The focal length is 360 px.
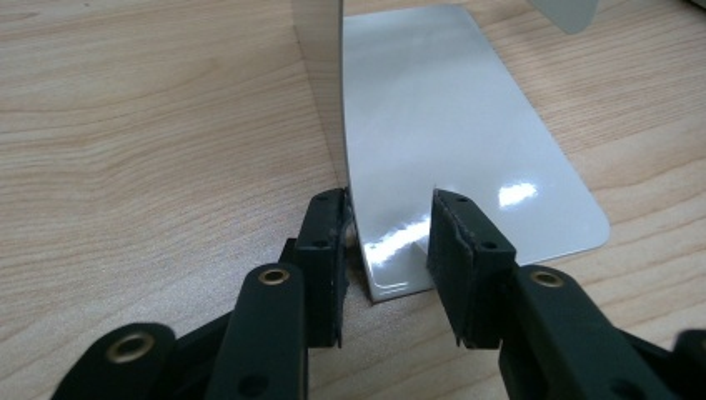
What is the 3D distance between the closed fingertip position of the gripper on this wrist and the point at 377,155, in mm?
31

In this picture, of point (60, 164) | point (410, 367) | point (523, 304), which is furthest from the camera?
point (60, 164)

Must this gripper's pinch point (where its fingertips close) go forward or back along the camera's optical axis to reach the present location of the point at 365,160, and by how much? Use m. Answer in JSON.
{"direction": "forward", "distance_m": 0.018}

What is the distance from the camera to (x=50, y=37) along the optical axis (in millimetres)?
160

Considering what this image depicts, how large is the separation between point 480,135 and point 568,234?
4.7 centimetres

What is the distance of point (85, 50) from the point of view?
0.157m

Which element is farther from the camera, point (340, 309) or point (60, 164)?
point (60, 164)

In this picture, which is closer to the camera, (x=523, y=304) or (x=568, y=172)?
(x=523, y=304)

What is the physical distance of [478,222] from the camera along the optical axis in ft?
0.262

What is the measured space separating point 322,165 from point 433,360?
7.2cm

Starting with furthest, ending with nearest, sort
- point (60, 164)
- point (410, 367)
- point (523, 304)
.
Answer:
point (60, 164) → point (410, 367) → point (523, 304)

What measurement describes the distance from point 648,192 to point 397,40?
11.9cm

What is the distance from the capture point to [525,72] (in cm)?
16.1

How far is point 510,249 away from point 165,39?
17.0 cm

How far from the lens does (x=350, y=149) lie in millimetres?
134

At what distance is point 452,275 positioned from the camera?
0.080 metres

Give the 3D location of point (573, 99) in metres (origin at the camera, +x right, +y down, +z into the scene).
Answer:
(0.094, -0.043, 0.153)

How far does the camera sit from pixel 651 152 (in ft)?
0.456

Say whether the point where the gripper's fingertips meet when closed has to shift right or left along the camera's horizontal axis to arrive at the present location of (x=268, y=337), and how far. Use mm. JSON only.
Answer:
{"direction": "left", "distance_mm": 22}

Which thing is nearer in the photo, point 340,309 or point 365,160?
point 340,309

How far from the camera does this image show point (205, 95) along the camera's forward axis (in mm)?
145

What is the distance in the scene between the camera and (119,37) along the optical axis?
0.162m

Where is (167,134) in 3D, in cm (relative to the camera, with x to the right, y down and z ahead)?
(-6.9, -2.5, 13.4)

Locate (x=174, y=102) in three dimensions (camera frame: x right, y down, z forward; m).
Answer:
(-0.071, -0.039, 0.143)

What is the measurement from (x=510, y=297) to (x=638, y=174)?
10.3 cm

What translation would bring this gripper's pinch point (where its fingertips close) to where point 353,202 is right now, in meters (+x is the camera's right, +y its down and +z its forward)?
(-0.009, -0.007, 0.008)

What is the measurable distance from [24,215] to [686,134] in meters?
0.243
